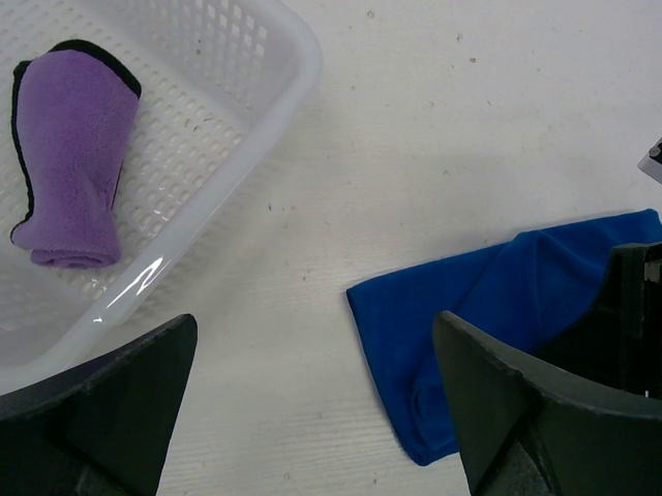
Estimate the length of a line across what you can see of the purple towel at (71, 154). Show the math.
True span ~ 14.8 cm
Edges: (62, 267), (81, 40)
Apparent span = sqrt((81 - 62)**2 + (267 - 40)**2) = 228 px
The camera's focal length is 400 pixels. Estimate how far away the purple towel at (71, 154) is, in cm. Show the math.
Depth = focal length * true span / apparent span = 400 * 14.8 / 228 = 26.0 cm
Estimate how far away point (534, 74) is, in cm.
39.6
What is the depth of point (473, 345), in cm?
10.9
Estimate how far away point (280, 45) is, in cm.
25.2
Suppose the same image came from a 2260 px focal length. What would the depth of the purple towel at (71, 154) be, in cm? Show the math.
Depth = focal length * true span / apparent span = 2260 * 14.8 / 228 = 146.7 cm
